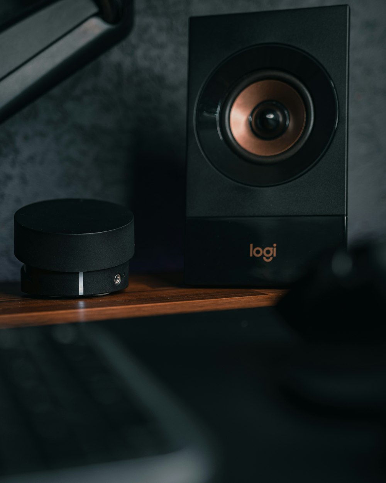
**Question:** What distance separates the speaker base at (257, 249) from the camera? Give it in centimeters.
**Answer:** About 45.3 centimeters from the camera.

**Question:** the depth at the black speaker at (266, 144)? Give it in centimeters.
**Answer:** Its depth is about 46.3 centimeters.

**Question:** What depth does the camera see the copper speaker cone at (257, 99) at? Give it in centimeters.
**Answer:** Its depth is about 46.4 centimeters.

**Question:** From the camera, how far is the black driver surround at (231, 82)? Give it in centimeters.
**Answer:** Around 46.2 centimeters.

